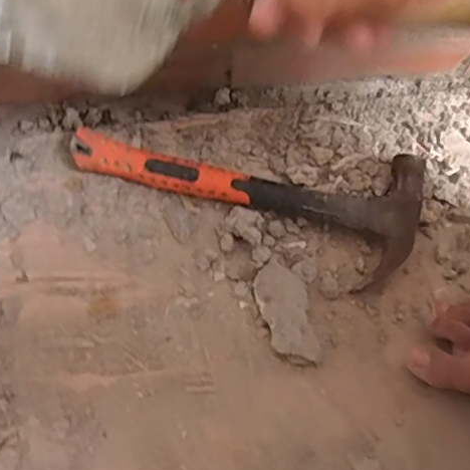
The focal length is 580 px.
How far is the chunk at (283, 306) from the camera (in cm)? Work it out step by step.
Endpoints: (272, 259), (299, 363)
Real size ≈ 9.0 cm
Apparent size = sqrt((299 - 272)^2 + (363 - 259)^2) = 107 px
Distance from the camera = focal length * real size / apparent size = 580 * 9.0 / 107 = 48.8 cm
